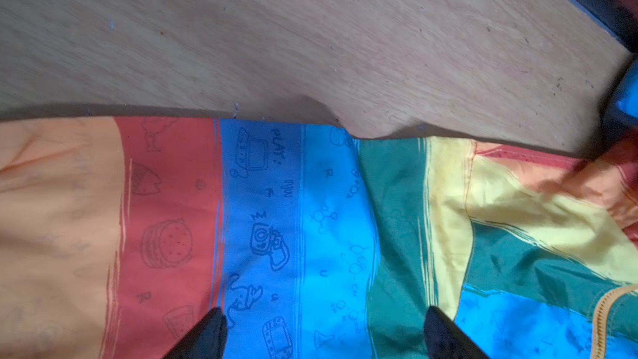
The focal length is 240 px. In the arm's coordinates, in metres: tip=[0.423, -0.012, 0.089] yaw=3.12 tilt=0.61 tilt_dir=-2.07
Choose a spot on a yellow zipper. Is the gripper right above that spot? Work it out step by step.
Yellow zipper: pixel (598, 348)
Spot straight below the gripper: (283, 266)
Gap right in the picture ~ 0.310 m
Gap up in the picture ~ -0.095 m
Picture right, in the arm's axes = (cos(yaw), sin(yaw)) = (cos(3.12), sin(3.12)) = (-1.000, 0.022)
Picture up, in the arm's axes = (-sin(yaw), cos(yaw)) = (-0.022, -1.000)
Move = gap right * picture right + gap up * picture up = 0.310 * (-1.000, 0.022) + (-0.095) * (-0.022, -1.000) = (-0.308, 0.102) m
New position = tip + move = (0.423, -0.012) + (-0.308, 0.102) = (0.115, 0.090) m
Distance to move = sqrt((-0.308)**2 + 0.102**2) = 0.324 m
Lined up (within 0.02 m)? 0.324 >= 0.02, so no
